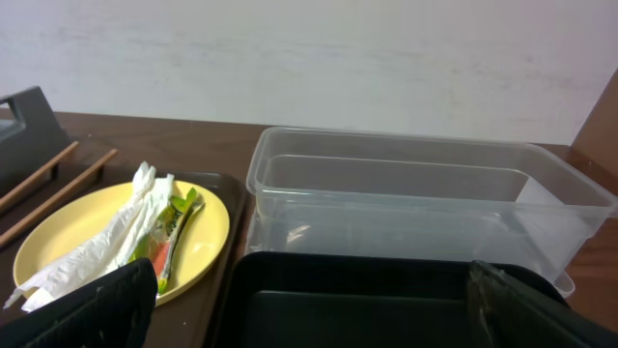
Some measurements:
<question>How far away from the fingertips is the yellow plate at (78, 221)? Roughly is fine. Tell me briefly.</question>
<answer>34 cm away.</answer>
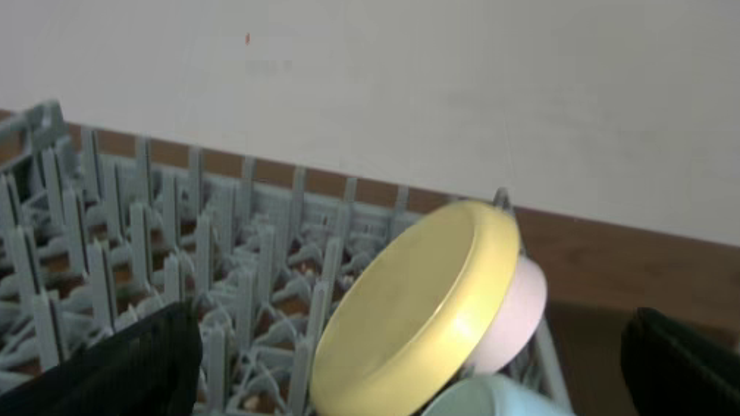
<question>How far away from the fingertips is the yellow plate at (414, 313)? Roughly is fine. Tell me briefly.</question>
<answer>18 cm away.</answer>
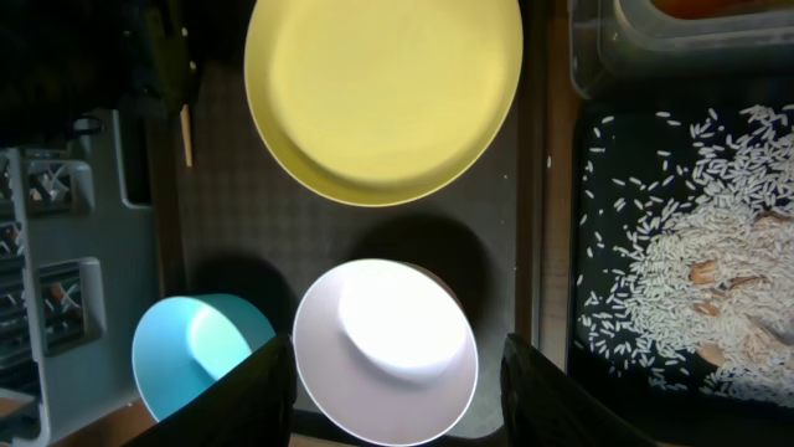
<question>How far away from the fingertips is the light blue bowl at (200, 333)? Roughly is fine. Tell me briefly.</question>
<answer>30 cm away.</answer>
